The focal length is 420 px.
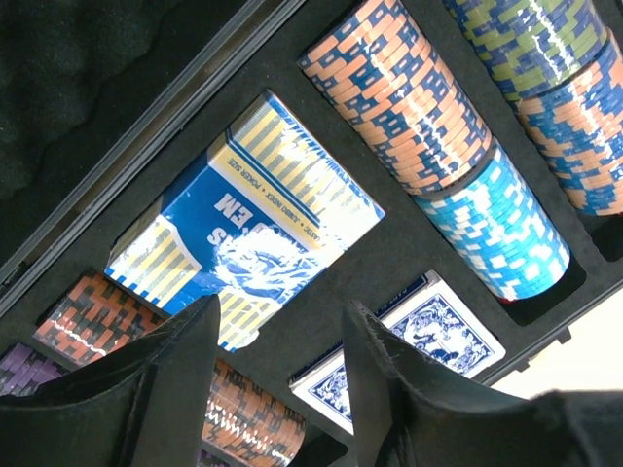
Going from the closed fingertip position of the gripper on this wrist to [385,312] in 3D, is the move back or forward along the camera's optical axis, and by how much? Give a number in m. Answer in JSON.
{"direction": "forward", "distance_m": 0.047}

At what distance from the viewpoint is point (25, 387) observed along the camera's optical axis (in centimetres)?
17.6

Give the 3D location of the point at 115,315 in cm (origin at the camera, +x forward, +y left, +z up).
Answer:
(17.0, 8.1, -3.4)

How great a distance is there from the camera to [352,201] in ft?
0.533

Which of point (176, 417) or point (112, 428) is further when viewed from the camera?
point (176, 417)

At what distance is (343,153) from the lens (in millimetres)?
164

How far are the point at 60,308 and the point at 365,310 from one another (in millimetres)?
118

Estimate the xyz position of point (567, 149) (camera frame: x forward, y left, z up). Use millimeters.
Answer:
(167, -101, 33)

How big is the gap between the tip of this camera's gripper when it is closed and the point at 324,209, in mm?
40

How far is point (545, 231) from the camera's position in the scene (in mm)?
176

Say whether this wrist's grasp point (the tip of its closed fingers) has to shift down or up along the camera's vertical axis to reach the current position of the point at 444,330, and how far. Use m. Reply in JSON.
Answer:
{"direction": "down", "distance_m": 0.021}

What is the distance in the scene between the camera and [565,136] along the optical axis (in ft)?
0.536

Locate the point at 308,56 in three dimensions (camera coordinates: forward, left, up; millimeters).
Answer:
(140, 1, 59)

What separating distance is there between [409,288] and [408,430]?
0.134 metres

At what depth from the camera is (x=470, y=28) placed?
14.8 centimetres

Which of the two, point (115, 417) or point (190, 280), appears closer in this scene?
point (115, 417)

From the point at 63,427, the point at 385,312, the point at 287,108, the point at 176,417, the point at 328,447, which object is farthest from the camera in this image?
the point at 328,447

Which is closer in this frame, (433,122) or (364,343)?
(364,343)

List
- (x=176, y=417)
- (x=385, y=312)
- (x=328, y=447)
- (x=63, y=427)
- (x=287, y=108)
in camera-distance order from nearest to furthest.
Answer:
1. (x=63, y=427)
2. (x=176, y=417)
3. (x=287, y=108)
4. (x=385, y=312)
5. (x=328, y=447)

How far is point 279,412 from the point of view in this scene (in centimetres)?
21.2

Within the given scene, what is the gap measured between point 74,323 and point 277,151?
0.105 m

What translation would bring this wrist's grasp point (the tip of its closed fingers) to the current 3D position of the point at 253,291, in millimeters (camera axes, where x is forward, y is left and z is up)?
(23, 13, 1)

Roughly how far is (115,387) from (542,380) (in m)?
0.333

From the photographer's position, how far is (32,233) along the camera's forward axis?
0.154m

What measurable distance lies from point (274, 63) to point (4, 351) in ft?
0.558

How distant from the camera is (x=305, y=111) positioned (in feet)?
0.512

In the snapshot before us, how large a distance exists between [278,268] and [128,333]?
0.069m
